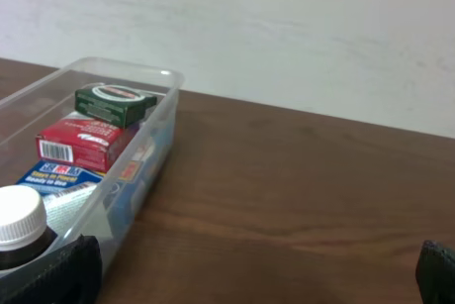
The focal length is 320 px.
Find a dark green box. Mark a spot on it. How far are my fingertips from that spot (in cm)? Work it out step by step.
Where the fingertips would meet: at (257, 265), depth ~ 9.5 cm
Dark green box: at (117, 104), depth ~ 33.2 cm
Ahead = object depth - fingertip depth = 33.2 - 9.5 = 23.7 cm
Right of the fingertips ~ -14.6 cm
Down from the fingertips ~ -7.9 cm
Total distance = sqrt(ahead**2 + right**2 + down**2) = sqrt(23.7**2 + (-14.6)**2 + (-7.9)**2) = 28.9 cm
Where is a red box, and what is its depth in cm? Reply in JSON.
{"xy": [81, 142], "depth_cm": 30.5}
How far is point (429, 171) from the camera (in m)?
0.506
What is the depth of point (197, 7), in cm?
53.6
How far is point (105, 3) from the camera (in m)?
0.540
